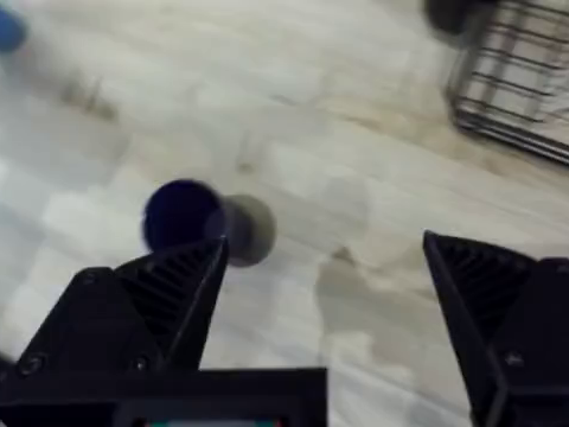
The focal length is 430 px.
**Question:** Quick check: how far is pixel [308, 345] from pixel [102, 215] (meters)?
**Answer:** About 0.268 m

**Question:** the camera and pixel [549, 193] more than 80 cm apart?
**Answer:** No

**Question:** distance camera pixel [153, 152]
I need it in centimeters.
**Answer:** About 49.3 cm

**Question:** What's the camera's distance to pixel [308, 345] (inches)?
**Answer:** About 17.0 in

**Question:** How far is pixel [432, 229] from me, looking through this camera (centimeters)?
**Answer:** About 41.4 cm

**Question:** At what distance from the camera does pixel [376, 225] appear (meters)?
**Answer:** About 0.428 m

